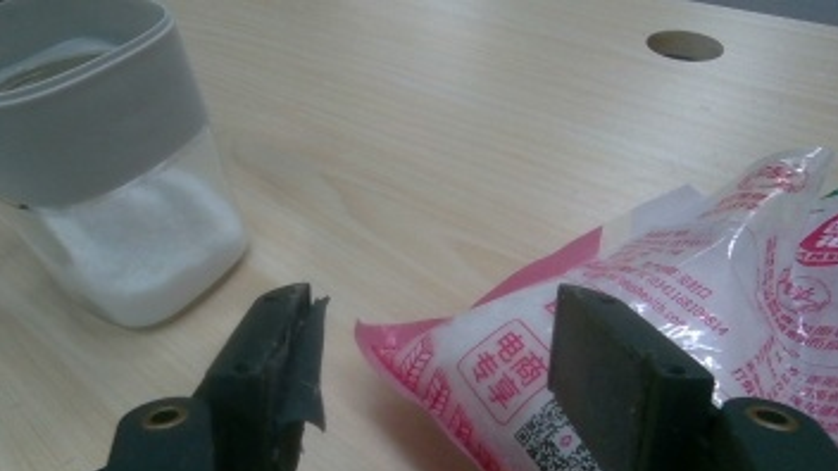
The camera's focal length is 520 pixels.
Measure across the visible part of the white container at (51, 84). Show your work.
Actual size ≈ 7.4 cm
Edge pixels: (5, 203), (186, 68)
Size in the image = √((186 - 5)² + (203 - 68)²) = 226 px
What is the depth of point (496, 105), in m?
0.321
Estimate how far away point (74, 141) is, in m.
0.153
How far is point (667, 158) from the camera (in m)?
0.276
